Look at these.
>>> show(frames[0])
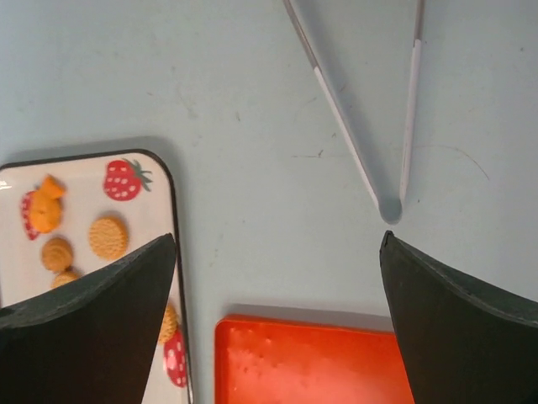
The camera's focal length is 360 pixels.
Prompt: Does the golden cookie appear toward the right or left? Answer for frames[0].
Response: left

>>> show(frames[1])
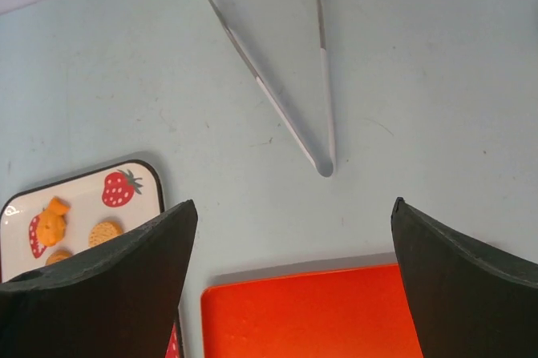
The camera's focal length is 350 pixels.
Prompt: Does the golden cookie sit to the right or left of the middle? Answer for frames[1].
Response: left

